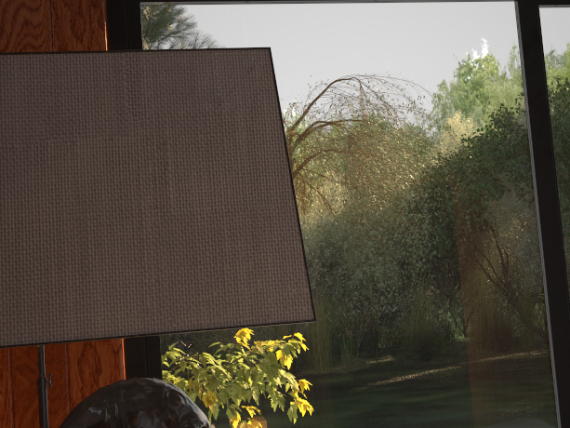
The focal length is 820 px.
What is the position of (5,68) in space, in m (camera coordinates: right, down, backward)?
(-0.26, -0.14, -0.80)

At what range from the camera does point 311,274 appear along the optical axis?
2022 millimetres

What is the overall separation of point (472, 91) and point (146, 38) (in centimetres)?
84

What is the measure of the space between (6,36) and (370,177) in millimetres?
910

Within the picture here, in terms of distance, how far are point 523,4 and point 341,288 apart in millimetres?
904

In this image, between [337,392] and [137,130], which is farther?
[337,392]

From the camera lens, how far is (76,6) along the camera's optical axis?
195cm

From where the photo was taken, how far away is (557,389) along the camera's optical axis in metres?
2.06

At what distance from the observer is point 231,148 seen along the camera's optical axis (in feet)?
2.64

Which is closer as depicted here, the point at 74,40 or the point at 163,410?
the point at 163,410

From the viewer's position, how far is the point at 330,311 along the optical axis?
2018mm

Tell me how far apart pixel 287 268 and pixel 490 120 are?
1.47 m

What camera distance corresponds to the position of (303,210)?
6.69 feet

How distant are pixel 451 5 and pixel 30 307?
1.66m

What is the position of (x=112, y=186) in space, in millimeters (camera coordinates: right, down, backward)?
(-161, -26, -786)

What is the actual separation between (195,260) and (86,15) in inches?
52.3

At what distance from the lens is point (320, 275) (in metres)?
2.03

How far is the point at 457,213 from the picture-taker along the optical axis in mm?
2083

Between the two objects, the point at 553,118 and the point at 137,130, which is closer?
the point at 137,130

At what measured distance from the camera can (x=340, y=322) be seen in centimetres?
202

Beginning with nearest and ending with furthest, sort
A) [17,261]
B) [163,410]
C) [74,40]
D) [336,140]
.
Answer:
[17,261] < [163,410] < [74,40] < [336,140]

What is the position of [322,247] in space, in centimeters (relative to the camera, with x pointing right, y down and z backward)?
(9, 8, -203)

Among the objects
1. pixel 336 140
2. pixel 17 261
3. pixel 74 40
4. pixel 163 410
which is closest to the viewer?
pixel 17 261
